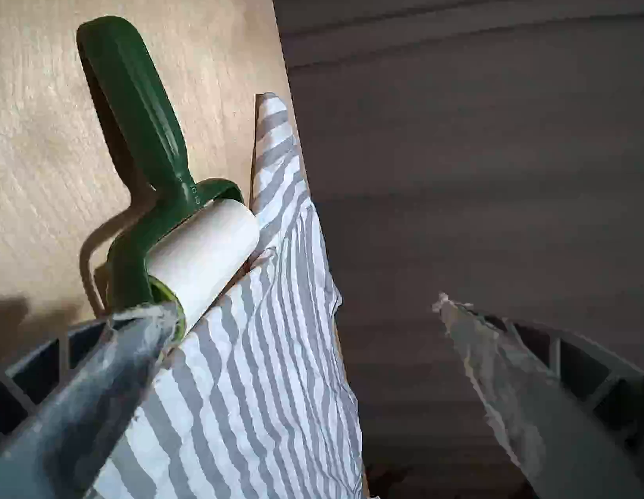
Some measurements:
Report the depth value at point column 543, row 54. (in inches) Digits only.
34.7

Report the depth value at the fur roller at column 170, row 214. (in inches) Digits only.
7.4

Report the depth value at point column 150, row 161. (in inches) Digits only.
7.4

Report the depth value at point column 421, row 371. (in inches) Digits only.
55.1

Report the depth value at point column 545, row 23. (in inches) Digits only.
33.0

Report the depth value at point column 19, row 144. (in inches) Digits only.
5.4

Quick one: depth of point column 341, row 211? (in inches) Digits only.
47.3

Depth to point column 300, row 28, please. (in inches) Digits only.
37.2

